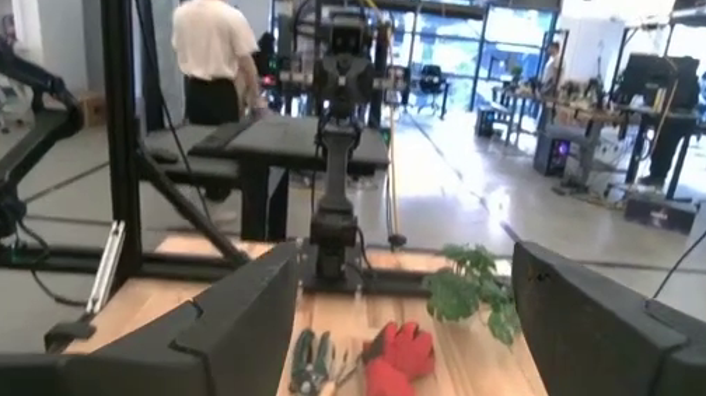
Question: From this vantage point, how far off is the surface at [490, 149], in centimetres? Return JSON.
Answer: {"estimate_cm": 608.6}

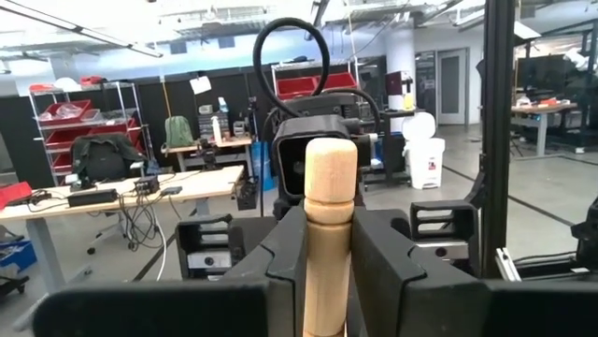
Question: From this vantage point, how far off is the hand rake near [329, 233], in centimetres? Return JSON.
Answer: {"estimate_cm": 9.8}

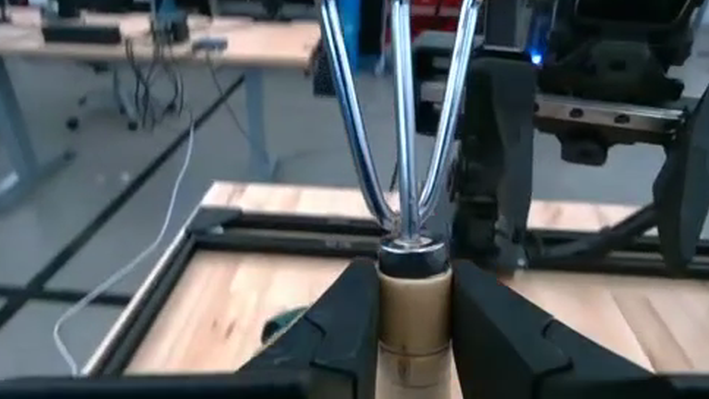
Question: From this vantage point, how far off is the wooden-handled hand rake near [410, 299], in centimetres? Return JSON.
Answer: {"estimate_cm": 9.3}

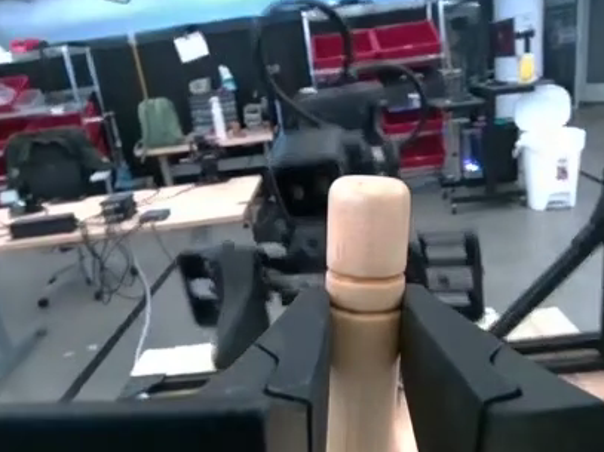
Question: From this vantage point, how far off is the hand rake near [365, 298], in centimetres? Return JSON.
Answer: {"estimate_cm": 9.6}

